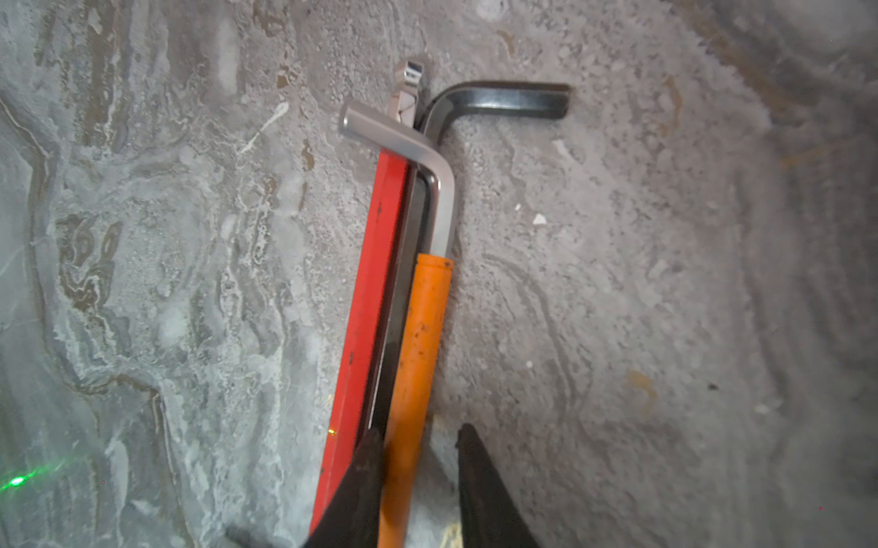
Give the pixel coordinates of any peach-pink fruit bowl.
I don't see the peach-pink fruit bowl anywhere in the frame.

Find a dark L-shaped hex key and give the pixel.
(x=503, y=102)

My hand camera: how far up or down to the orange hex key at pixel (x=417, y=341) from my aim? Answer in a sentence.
You need 0.03 metres up.

